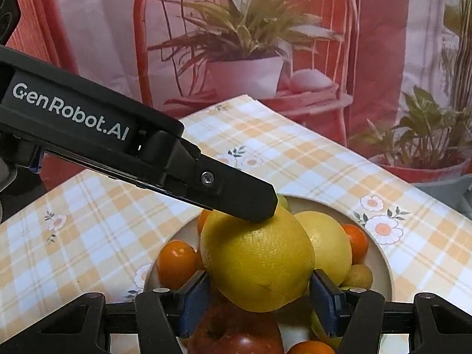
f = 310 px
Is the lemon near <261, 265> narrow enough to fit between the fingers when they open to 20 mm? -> no
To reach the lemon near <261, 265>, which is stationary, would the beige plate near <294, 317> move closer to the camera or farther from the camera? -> closer
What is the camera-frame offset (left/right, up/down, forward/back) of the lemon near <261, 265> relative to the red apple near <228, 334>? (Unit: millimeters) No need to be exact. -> 18 to the right, 50 up and 44 back
